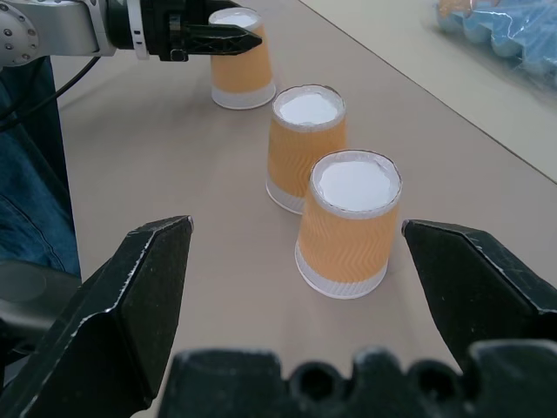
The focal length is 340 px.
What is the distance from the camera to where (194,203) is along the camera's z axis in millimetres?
302

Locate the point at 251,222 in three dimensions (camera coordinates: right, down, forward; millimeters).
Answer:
(-18, 12, 286)

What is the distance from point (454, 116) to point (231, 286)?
11.99 inches

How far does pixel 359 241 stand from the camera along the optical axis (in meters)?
0.206

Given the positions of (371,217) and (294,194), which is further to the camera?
(294,194)

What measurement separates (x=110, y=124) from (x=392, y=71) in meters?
0.347

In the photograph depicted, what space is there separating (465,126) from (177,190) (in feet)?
0.992

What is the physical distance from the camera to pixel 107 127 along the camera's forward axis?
37.4cm

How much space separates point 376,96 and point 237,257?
0.869 ft

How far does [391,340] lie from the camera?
0.221m

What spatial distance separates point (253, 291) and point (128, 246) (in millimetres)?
184

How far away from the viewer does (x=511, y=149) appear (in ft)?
1.099

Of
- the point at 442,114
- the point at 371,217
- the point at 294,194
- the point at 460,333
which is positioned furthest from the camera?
the point at 442,114

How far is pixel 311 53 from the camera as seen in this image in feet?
1.555

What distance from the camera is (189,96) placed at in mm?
411

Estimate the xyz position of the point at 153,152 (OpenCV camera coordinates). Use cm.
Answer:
(-12.2, -5.6, 34.6)

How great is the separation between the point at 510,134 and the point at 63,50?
0.448 metres

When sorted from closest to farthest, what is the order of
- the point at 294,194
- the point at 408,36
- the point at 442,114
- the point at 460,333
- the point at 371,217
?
1. the point at 460,333
2. the point at 371,217
3. the point at 294,194
4. the point at 442,114
5. the point at 408,36

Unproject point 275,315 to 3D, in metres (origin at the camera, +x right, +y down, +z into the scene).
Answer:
(0.001, 0.073, 0.234)

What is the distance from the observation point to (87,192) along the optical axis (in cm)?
31.5

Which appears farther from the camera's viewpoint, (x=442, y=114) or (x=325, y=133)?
(x=442, y=114)

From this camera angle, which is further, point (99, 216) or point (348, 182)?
point (99, 216)

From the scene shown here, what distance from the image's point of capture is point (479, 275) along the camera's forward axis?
0.228ft
